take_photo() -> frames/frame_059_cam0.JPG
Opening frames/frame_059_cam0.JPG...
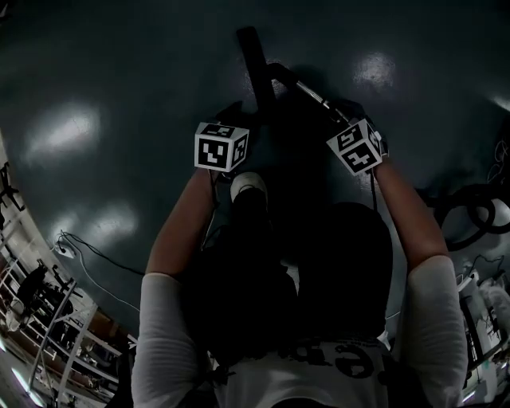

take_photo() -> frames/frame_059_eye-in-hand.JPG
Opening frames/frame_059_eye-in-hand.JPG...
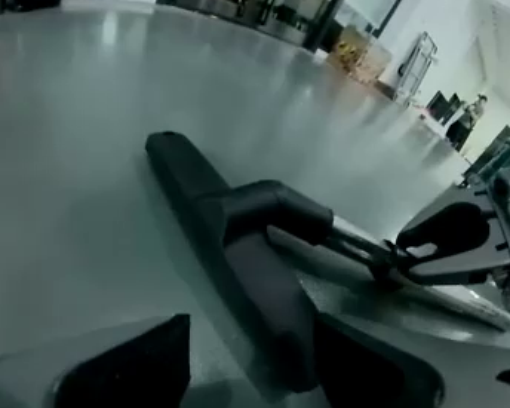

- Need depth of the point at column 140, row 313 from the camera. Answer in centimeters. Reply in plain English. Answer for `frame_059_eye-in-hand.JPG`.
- Roughly 13.4 centimeters from the viewpoint.
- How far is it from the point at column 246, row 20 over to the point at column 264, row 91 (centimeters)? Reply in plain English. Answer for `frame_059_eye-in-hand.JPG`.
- Roughly 188.9 centimeters in a straight line.
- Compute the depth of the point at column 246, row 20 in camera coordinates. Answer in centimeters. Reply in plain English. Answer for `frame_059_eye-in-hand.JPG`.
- Maybe 176.0 centimeters.
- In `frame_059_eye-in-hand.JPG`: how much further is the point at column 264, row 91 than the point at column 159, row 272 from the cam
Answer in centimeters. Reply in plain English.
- 38.9 centimeters, approximately.
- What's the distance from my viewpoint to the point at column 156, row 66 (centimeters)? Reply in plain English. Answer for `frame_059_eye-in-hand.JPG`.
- Roughly 42.1 centimeters from the viewpoint.
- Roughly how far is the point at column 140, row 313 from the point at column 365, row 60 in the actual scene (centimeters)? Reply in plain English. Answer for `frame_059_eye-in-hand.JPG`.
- Close to 289.0 centimeters.
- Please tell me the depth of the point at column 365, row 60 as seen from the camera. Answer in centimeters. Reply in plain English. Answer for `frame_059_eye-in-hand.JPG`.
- Roughly 208.8 centimeters from the viewpoint.
